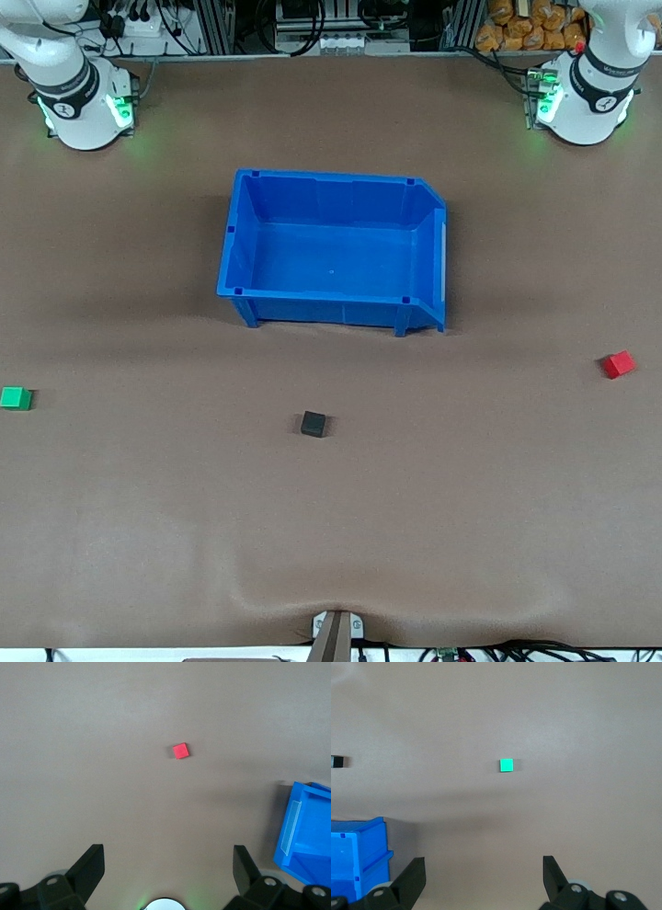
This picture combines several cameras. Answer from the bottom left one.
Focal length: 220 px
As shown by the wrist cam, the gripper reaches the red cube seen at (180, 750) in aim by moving up.
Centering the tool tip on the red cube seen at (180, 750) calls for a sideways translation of 0.1 inches right.
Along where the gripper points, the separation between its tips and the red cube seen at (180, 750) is 17.0 inches.
